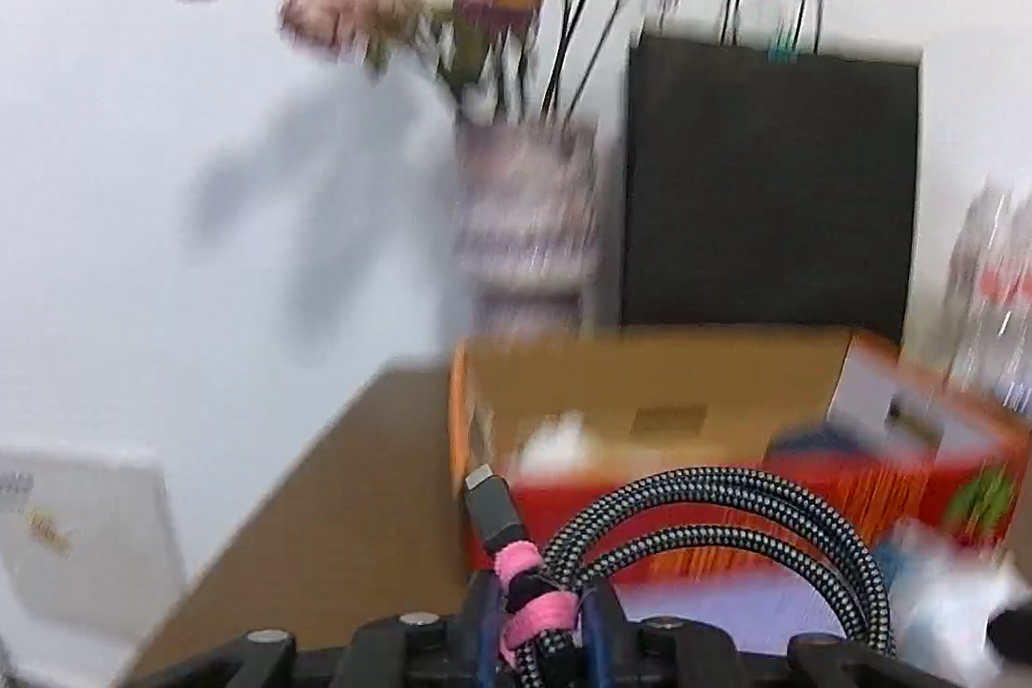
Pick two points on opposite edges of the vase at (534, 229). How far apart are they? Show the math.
Real size ≈ 12.0 cm
Edge pixels: (455, 229), (596, 229)
Apparent size = 596 - 455 = 141 px
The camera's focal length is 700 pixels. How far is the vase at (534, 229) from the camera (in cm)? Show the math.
Distance = focal length · real size / apparent size = 700 · 12.0 / 141 = 59.6 cm
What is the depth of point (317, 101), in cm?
65.8
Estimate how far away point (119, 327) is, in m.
0.766
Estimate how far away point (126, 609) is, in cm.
92.7
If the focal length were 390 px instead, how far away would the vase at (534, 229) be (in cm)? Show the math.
Distance = focal length · real size / apparent size = 390 · 12.0 / 141 = 33.2 cm
